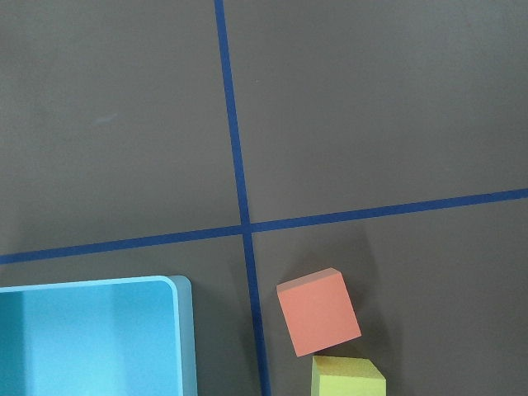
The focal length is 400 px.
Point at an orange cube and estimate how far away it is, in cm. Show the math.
Position in the image: (314, 300)
Opposite edges: (286, 321), (350, 300)
Span in pixels = sqrt((350 - 286)**2 + (321 - 300)**2) = 67 px
Physical span ~ 6.0 cm
Distance = focal length * physical span / span in pixels = 400 * 6.0 / 67 = 35.8 cm
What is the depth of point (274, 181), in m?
0.438
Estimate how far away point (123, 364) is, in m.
0.415
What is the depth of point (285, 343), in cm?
41.9
